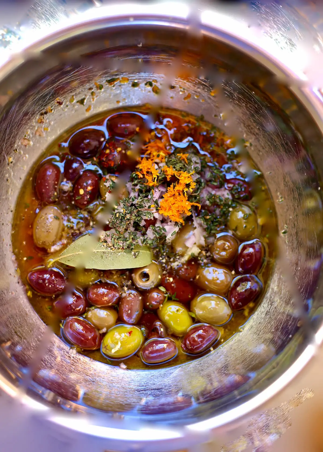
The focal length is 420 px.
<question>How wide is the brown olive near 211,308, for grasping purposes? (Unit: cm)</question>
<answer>1.6 centimeters.</answer>
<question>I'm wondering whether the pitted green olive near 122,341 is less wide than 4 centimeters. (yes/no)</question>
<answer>Yes.</answer>
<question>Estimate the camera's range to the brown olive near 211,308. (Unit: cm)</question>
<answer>22.7 centimeters.</answer>
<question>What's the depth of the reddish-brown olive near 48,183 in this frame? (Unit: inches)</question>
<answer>8.9 inches.</answer>
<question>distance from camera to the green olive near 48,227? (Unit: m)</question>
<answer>0.227 meters.</answer>
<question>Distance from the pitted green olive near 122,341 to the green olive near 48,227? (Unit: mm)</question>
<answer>73 millimeters.</answer>
